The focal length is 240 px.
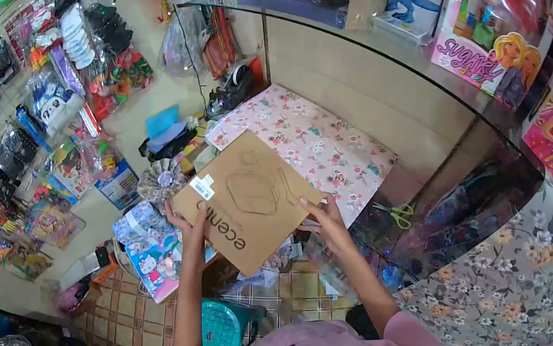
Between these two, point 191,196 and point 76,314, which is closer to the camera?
point 191,196

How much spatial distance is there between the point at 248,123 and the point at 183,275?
504 millimetres

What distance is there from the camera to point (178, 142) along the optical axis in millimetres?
1274

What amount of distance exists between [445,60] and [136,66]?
3.658 feet

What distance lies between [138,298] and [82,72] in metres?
1.415

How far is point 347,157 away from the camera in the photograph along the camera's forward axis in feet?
2.147

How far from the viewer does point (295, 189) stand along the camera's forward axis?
452mm

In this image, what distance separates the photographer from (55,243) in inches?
39.14

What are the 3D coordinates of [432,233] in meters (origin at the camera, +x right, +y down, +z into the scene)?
(0.379, 0.136, 0.472)

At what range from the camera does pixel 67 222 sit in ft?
3.389

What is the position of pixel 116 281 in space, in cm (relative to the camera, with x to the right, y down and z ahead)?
(-116.4, 76.2, 130.5)

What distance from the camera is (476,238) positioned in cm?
27.6

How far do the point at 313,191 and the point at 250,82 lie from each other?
1.702 feet

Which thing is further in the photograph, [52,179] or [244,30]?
[52,179]

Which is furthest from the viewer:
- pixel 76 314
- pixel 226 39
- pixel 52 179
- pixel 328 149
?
pixel 76 314

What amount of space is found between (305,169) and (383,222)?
341mm

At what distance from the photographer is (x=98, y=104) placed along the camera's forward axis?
31.34 inches

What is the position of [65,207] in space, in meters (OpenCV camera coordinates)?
(-1.239, 0.170, 0.982)

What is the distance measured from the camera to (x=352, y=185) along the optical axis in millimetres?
603

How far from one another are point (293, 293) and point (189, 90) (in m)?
1.378

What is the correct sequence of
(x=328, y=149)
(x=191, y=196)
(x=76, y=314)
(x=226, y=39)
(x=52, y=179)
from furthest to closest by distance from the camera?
(x=76, y=314) > (x=52, y=179) > (x=226, y=39) > (x=328, y=149) > (x=191, y=196)

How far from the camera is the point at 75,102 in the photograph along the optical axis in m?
0.702
